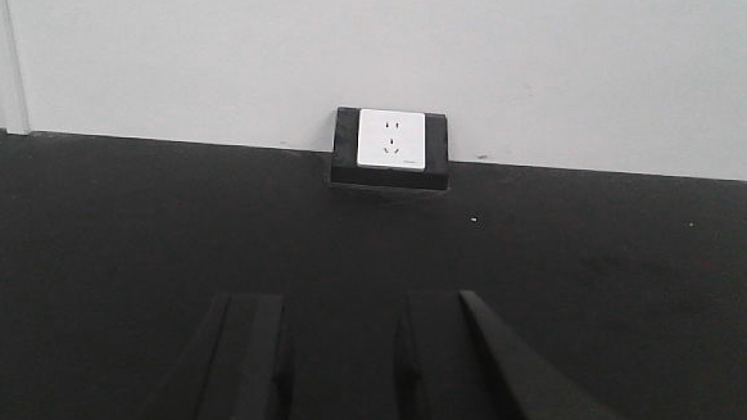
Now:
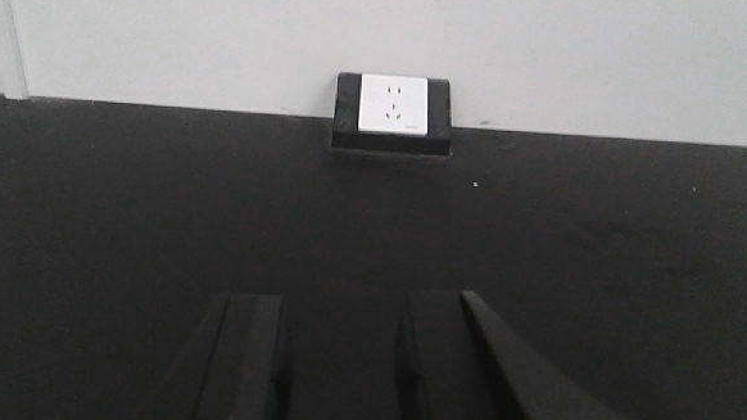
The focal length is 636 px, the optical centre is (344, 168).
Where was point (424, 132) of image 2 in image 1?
[422, 167]
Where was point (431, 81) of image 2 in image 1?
[429, 116]
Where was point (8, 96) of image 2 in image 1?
[10, 131]
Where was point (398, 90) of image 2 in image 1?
[396, 125]
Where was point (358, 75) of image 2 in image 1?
[357, 109]
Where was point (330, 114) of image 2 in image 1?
[329, 149]
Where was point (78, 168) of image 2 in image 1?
[78, 203]
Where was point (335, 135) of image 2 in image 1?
[334, 169]
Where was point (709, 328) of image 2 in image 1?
[709, 366]
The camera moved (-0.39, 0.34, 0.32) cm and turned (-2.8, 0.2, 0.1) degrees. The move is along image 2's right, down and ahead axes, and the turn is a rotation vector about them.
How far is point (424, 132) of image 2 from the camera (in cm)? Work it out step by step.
Match in image 1: (422, 167)
Lens distortion: small
Without the rotation = (422, 167) rotated by (2.8, -0.2, -0.1) degrees = (420, 136)
Parallax in x = 420 - 424 = -4 px, too small to triangulate
Depth ≈ 77.3 cm
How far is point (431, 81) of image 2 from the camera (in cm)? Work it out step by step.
Match in image 1: (429, 116)
Lens distortion: small
Without the rotation = (429, 116) rotated by (2.8, -0.2, -0.1) degrees = (427, 84)
Parallax in x = 427 - 431 = -4 px, too small to triangulate
Depth ≈ 81.0 cm
